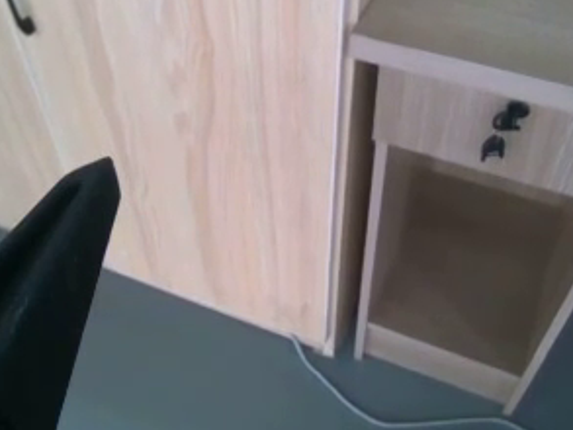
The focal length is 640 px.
From the camera's viewpoint, the closer of the point at <257, 169> and the point at <421, 384> is the point at <257, 169>.
From the lens, the point at <208, 341> is about 105 centimetres away.
The estimated depth of the point at <268, 217> from the camera is 81 centimetres.
The z-distance from the camera to the point at <309, 165> is 71 centimetres.
